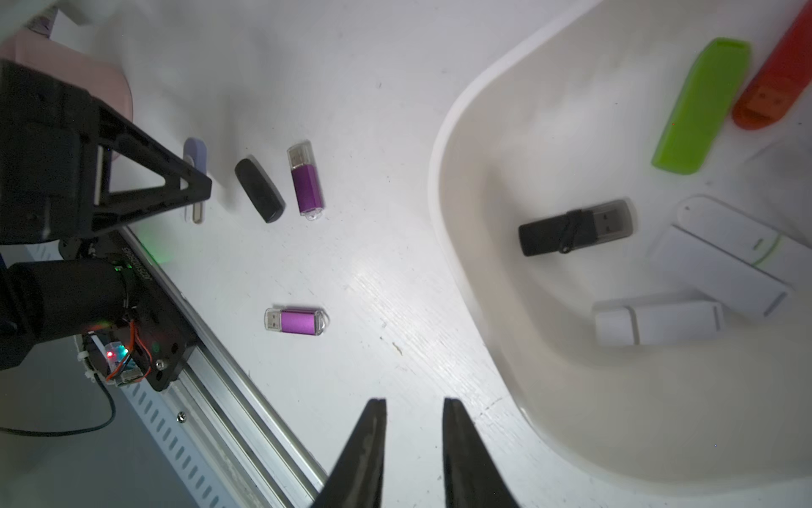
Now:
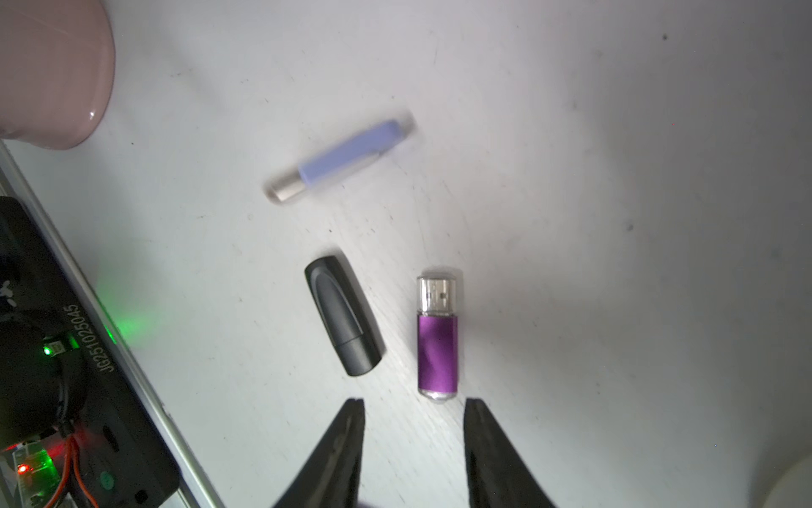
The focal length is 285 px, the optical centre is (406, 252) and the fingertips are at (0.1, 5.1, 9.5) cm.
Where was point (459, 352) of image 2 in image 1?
[317, 186]
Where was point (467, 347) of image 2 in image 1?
[320, 182]
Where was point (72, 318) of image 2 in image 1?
[127, 254]
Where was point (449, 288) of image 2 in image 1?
[302, 150]
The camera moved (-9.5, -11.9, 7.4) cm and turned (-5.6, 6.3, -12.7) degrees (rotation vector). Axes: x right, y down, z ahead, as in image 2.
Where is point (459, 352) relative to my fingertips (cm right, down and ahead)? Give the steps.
Same point in image 1: (317, 186)
Lens distortion: small
Corrected for the turn = (317, 186) rotated by (5.6, -6.3, 12.7) degrees = (299, 130)
Parallax in y = 130 - 352 = -222 px
Pixels from centre = 130 - 252 = -122 px
Depth = (focal length * move down - pixels from centre * move ahead) / parallax = (285 * (-11.9) - (-122) * 7.4) / (-222) = (-3391.5 - (-902.8)) / (-222) = -2488.7 / (-222) = 11.2 cm
Right of the camera: about 2.1 cm
Down from the camera: about 3.6 cm
From the fingertips = (right, down, depth) - fingertips = (2.1, 3.6, 11.2) - (0.1, 5.1, 9.5) = (2.0, -1.5, 1.7) cm
Would closing now pinch that exact spot? no
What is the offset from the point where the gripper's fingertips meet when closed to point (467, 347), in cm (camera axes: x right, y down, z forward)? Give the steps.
Same point in image 1: (320, 182)
Lens distortion: small
Corrected for the turn = (320, 182) rotated by (5.6, -6.3, 12.7) degrees = (304, 126)
Parallax in y = 126 - 347 = -221 px
Pixels from centre = 126 - 252 = -126 px
Depth = (focal length * move down - pixels from centre * move ahead) / parallax = (285 * (-11.9) - (-126) * 7.4) / (-221) = (-3391.5 - (-932.4)) / (-221) = -2459.1 / (-221) = 11.1 cm
Right of the camera: about 2.4 cm
Down from the camera: about 3.5 cm
From the fingertips = (right, down, depth) - fingertips = (2.4, 3.5, 11.1) - (0.1, 5.1, 9.5) = (2.3, -1.6, 1.6) cm
Would closing now pinch that exact spot? no
